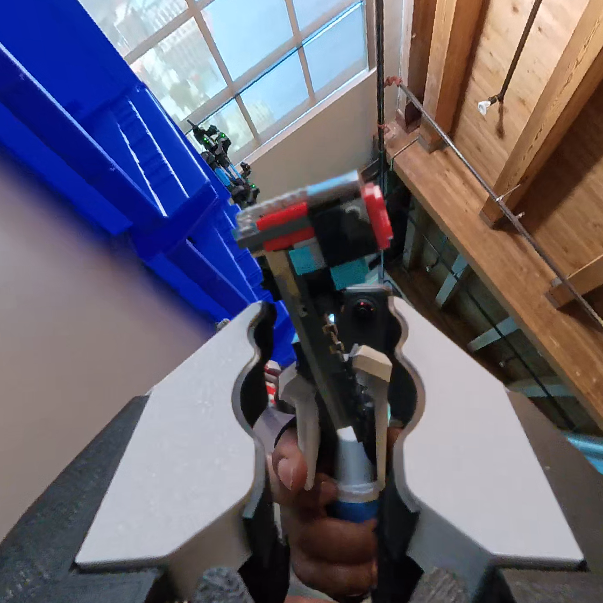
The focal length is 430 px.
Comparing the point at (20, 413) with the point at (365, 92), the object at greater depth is the point at (365, 92).
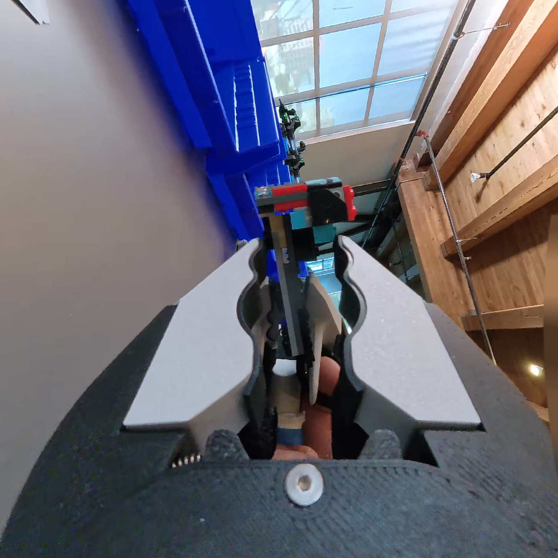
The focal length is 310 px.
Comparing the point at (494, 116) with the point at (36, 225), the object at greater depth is the point at (494, 116).
